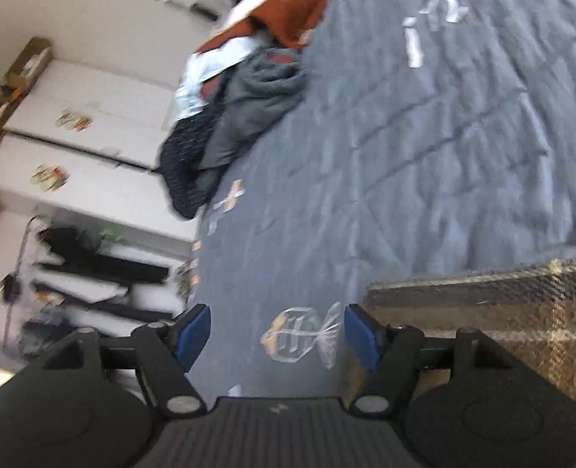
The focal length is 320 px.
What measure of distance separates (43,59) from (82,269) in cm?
168.8

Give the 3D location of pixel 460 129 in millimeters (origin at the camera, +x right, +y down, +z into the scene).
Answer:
(121, -73, 193)

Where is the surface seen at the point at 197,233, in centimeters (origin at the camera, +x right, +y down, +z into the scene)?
(-24.0, -0.3, 83.4)

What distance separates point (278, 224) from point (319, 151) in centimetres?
10.8

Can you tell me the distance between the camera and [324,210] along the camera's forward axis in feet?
1.08

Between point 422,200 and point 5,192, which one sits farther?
point 5,192

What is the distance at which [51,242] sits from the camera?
1.69 meters

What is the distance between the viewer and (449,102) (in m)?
0.20

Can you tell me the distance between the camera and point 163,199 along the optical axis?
2018 millimetres

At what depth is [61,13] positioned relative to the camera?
1416 mm

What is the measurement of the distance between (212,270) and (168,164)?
259mm

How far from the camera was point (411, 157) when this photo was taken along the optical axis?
0.23 m

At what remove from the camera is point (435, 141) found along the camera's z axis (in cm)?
21.3

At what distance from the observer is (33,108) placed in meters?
1.62

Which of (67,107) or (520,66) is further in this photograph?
(67,107)

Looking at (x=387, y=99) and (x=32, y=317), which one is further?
(x=32, y=317)

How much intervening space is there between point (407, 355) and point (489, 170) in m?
0.15

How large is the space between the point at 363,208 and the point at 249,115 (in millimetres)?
326

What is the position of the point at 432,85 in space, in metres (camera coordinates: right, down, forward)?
(0.118, -0.121, 0.223)

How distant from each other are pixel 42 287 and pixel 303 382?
1.99 metres

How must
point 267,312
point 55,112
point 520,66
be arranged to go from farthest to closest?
point 55,112
point 267,312
point 520,66

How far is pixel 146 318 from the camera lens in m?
1.87

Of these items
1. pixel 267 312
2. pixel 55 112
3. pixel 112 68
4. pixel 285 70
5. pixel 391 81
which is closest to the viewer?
pixel 391 81
